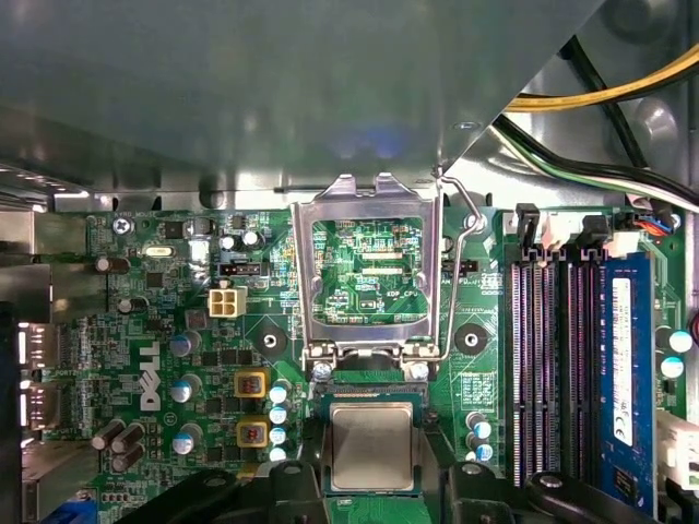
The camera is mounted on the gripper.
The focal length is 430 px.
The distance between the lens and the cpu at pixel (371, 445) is 156 millimetres.
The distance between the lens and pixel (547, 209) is 162 millimetres.
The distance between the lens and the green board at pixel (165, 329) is 164 millimetres.
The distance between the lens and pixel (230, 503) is 96 millimetres.
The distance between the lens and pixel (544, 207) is 163 millimetres.
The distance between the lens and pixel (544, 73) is 171 millimetres.
